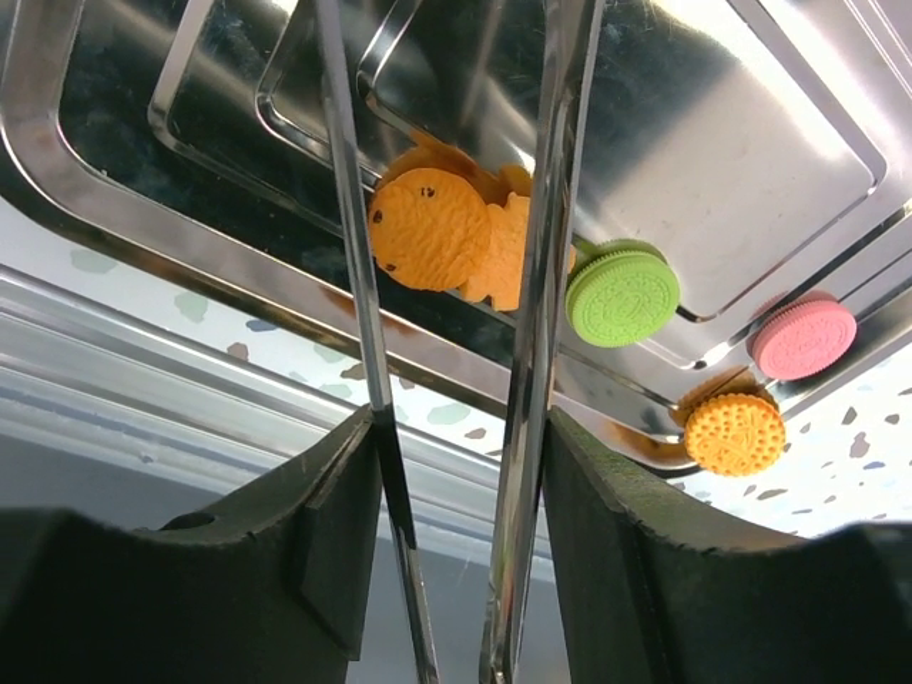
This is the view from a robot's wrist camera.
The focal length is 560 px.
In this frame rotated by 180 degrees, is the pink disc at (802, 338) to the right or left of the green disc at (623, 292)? Left.
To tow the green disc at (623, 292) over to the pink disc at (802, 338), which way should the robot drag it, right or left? Right.
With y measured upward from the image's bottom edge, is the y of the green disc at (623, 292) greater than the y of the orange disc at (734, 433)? Yes.
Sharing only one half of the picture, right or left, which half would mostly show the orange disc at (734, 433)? Right.
